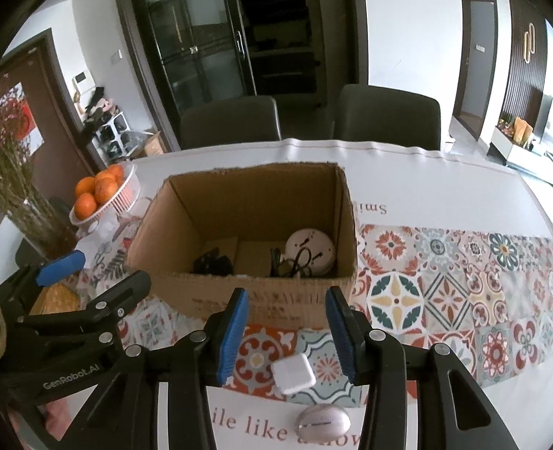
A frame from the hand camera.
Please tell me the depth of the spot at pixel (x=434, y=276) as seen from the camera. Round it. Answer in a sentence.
The spot at pixel (x=434, y=276) sits about 28 cm away.
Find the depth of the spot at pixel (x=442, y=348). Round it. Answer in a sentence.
It's about 6 cm away.
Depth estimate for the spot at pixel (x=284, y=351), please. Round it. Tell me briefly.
Approximately 26 cm.
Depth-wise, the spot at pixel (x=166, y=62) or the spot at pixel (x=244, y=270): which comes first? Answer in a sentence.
The spot at pixel (x=244, y=270) is the nearer one.
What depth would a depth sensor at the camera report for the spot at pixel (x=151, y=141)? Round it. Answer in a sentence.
The spot at pixel (x=151, y=141) sits about 151 cm away.
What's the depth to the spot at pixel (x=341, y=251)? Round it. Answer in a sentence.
It's roughly 25 cm from the lens.
